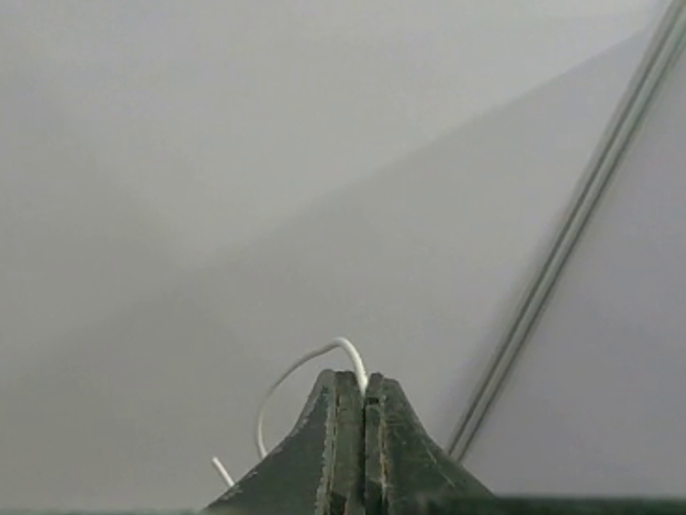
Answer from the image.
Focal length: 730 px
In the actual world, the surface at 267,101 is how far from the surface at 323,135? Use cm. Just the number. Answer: 8.3
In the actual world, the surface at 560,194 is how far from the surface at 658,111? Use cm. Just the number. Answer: 18.9
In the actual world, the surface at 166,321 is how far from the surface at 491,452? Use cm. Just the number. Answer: 59.4
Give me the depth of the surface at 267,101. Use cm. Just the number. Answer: 80.5
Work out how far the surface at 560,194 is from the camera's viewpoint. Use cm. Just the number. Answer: 110.3
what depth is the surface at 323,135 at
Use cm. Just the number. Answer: 85.7
